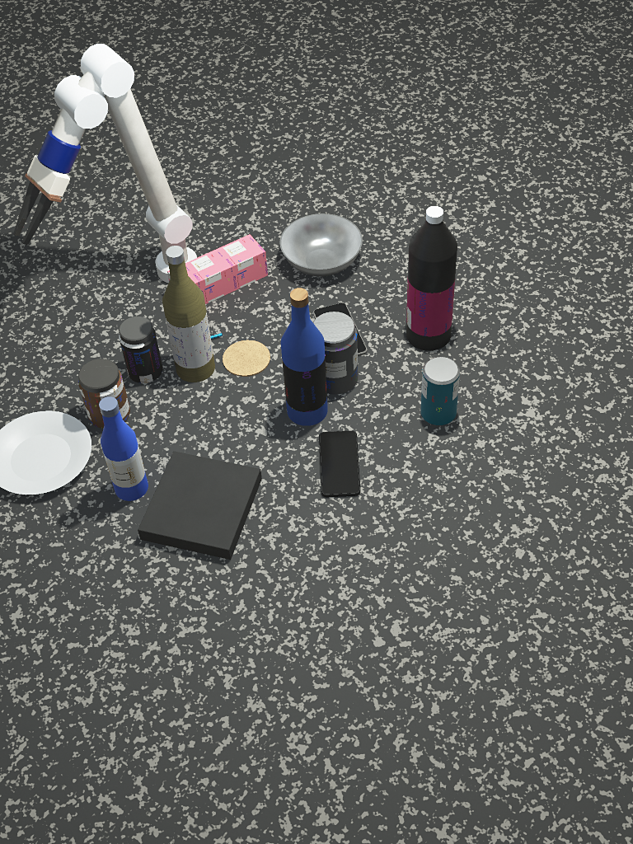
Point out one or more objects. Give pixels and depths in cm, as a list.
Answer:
- plate (42, 452): 211.7 cm
- bowl (321, 244): 243.8 cm

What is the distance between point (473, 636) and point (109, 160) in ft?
4.72

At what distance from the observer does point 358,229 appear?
7.831 ft

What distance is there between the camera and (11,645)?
6.138ft

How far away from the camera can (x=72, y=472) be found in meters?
2.07

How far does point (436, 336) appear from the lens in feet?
7.26

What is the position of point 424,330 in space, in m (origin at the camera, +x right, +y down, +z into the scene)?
(0.206, -0.173, 2.202)

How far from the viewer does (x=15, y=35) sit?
3.00m

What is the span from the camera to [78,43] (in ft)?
9.73

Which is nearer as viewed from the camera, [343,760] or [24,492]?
[343,760]

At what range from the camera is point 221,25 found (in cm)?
298.9

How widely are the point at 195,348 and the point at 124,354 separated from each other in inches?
5.39

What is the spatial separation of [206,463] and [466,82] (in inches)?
50.60

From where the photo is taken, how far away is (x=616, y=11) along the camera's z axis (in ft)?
9.71

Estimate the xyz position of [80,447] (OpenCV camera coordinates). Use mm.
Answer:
(-430, 47, 2109)

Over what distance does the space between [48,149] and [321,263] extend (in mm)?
632

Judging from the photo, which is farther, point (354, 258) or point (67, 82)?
point (354, 258)

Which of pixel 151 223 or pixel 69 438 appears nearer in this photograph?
pixel 69 438
